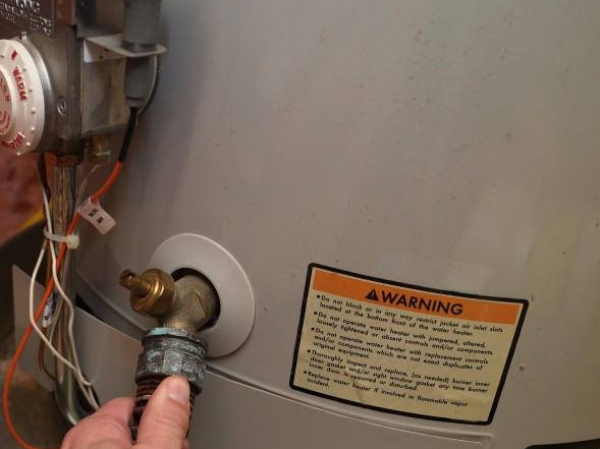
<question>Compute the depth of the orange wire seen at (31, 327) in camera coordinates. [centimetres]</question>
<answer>71.0</answer>
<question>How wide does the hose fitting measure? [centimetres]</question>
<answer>3.1</answer>
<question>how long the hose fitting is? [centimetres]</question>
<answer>8.5</answer>
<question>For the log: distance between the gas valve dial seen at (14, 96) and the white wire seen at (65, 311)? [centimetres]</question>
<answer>15.8</answer>
